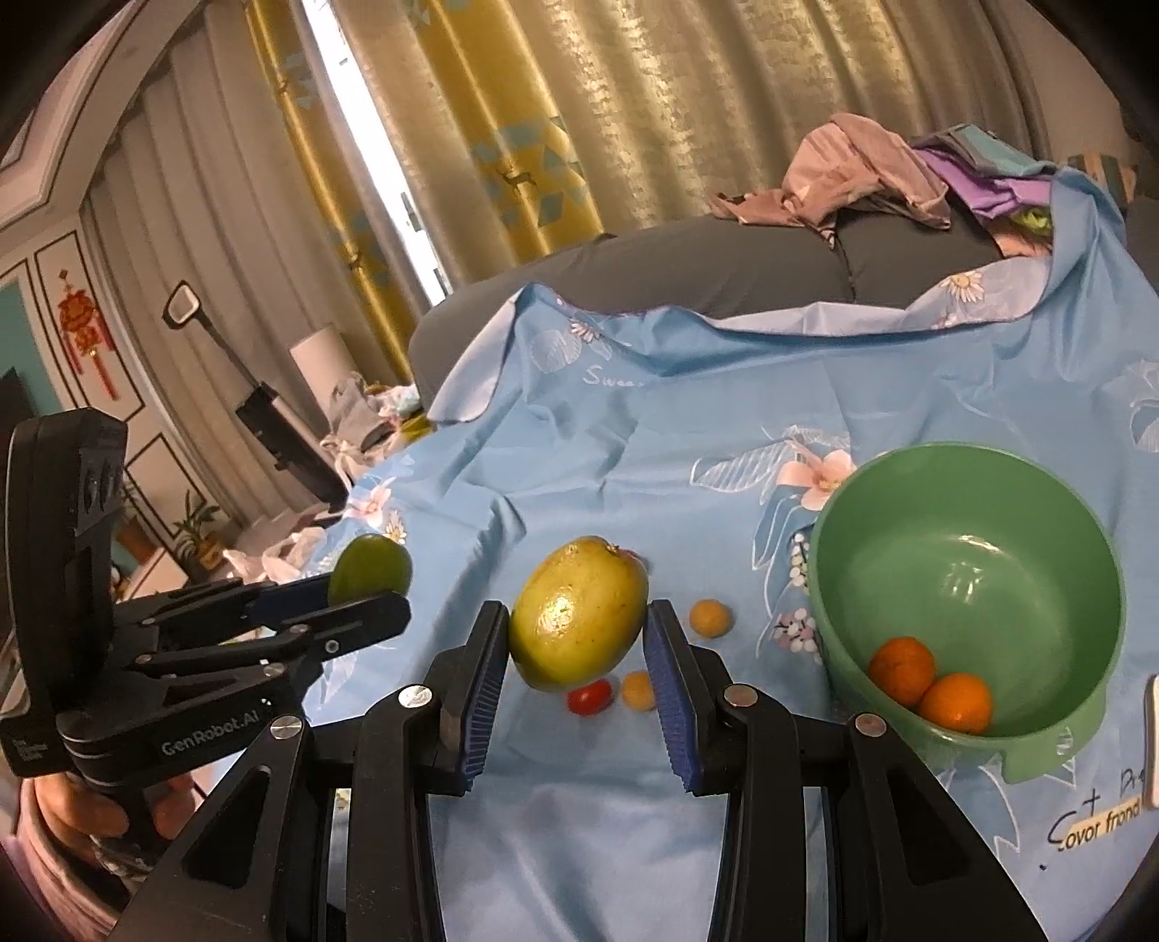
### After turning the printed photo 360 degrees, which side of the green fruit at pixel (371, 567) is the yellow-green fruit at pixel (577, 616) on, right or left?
right

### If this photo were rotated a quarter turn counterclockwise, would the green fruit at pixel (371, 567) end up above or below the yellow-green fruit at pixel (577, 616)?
below

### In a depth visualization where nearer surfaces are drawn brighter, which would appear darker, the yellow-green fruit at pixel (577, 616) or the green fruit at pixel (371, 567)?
the green fruit

